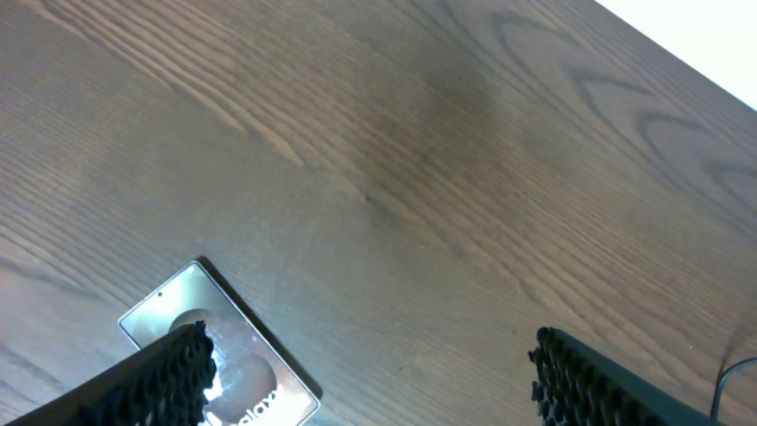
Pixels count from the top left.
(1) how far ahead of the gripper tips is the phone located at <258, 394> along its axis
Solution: 6in
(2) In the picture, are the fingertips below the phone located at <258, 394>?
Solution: No
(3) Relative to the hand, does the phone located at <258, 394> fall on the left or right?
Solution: Left
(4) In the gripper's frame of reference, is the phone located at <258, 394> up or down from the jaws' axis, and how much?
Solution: 8in down
